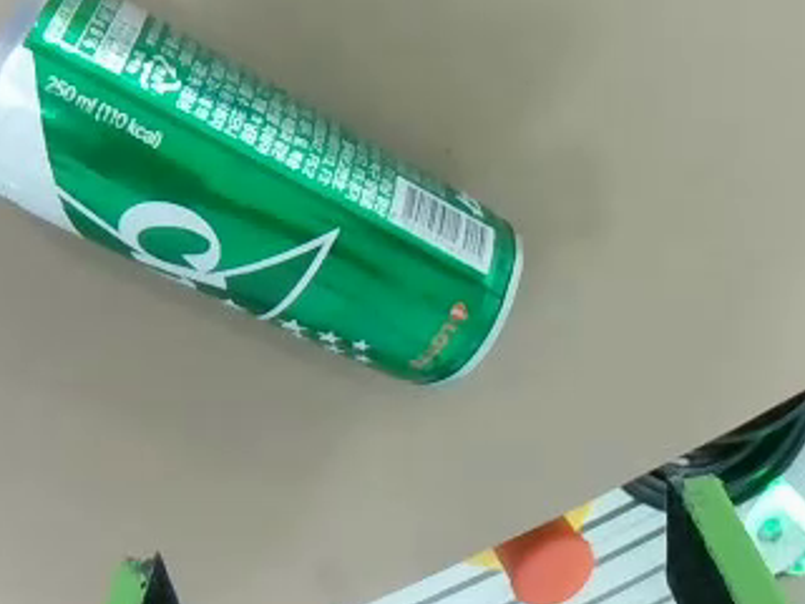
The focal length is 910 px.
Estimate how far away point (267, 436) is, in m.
0.260
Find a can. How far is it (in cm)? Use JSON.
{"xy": [237, 215], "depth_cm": 17.9}
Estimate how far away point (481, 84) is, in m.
0.244
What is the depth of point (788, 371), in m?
0.329
